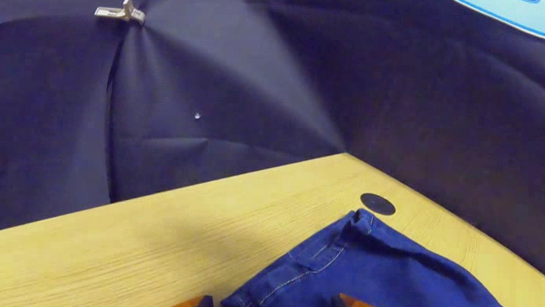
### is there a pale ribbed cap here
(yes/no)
no

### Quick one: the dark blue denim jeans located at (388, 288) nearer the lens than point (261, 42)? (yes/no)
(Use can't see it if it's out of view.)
yes

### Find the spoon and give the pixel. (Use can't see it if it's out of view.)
can't see it

